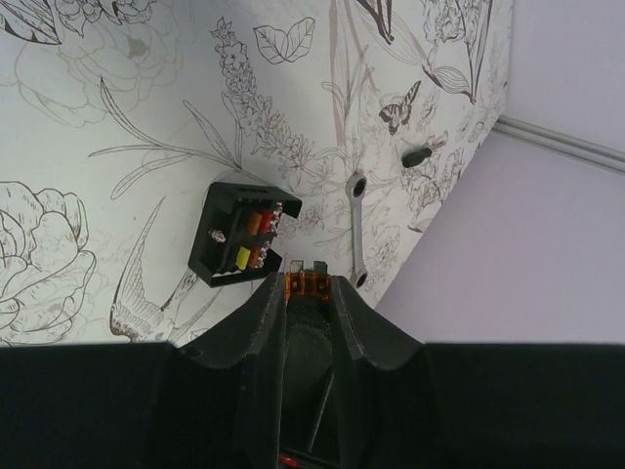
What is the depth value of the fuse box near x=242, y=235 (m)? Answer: Estimated at 0.336 m.
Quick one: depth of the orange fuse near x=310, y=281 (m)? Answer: The depth is 0.145 m.
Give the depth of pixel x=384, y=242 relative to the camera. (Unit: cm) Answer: 65.7 cm from the camera.
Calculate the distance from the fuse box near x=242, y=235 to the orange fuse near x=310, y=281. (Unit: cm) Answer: My estimate is 20.1 cm.
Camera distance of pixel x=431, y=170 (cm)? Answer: Its depth is about 66.4 cm.
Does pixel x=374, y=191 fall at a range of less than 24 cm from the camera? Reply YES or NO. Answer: NO
